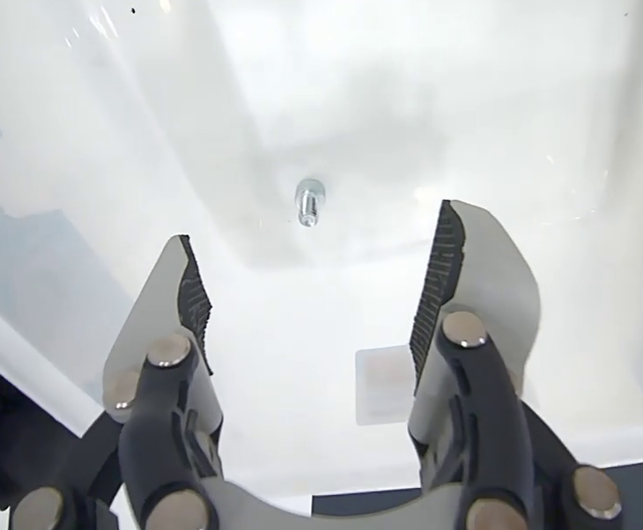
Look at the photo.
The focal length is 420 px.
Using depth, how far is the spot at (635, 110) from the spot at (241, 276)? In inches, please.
7.2 inches
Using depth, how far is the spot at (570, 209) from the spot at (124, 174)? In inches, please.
7.4 inches
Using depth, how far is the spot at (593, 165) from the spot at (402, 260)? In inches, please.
3.6 inches
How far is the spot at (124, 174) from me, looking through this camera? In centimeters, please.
17.3 centimeters
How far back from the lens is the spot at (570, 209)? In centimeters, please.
17.8 centimeters
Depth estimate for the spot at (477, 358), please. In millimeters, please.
81 millimeters
